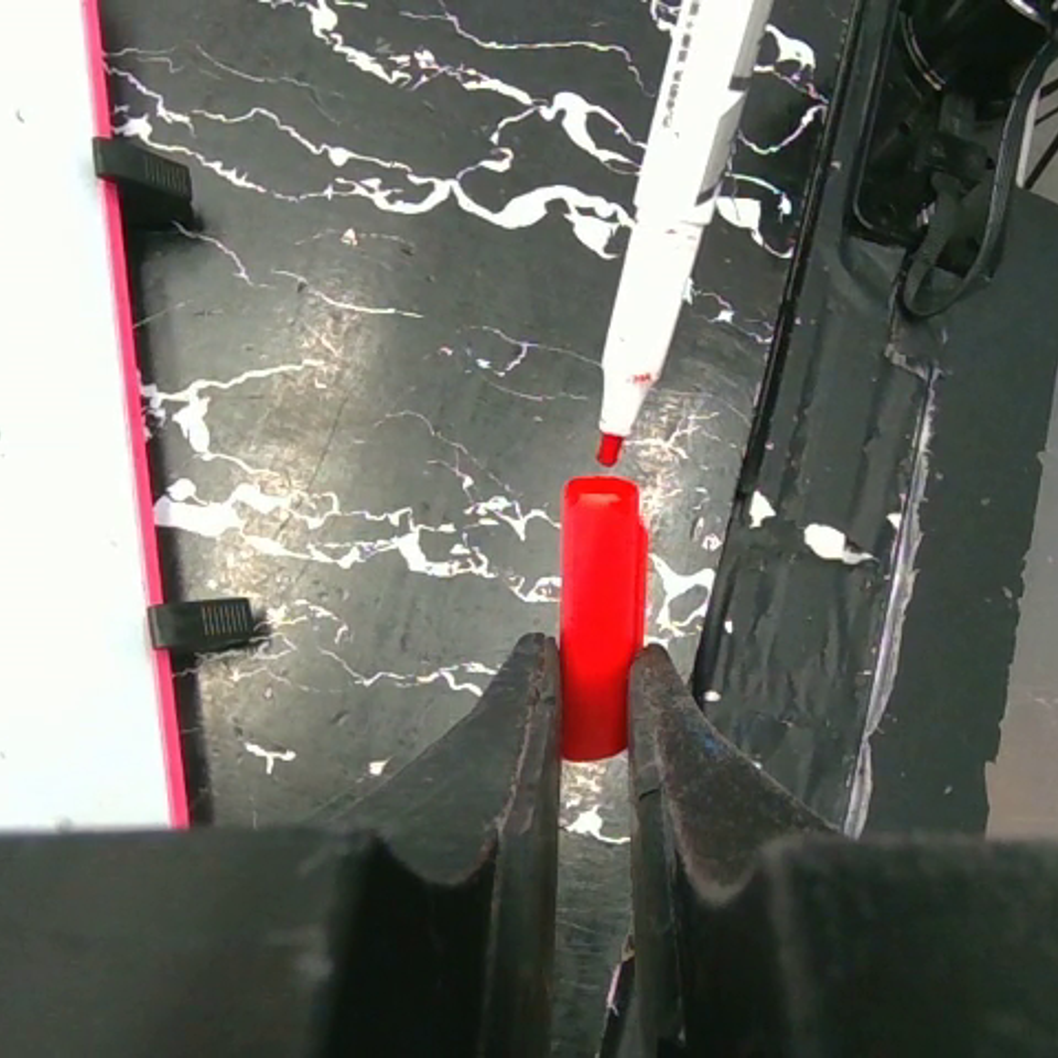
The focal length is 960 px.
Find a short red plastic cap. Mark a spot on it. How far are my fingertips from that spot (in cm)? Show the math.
Where the fingertips would meet: at (593, 652), depth ≈ 14.9 cm
Short red plastic cap: at (600, 598), depth ≈ 13.6 cm
Forward = object depth - fingertip depth = 13.6 - 14.9 = -1.3 cm
Right of the fingertips ≈ 0.1 cm
Down from the fingertips ≈ -0.9 cm
Total distance = √(forward² + right² + down²) = √((-1.3)² + 0.1² + (-0.9)²) = 1.6 cm
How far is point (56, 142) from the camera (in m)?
0.287
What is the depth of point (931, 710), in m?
0.362
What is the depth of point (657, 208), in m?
0.115
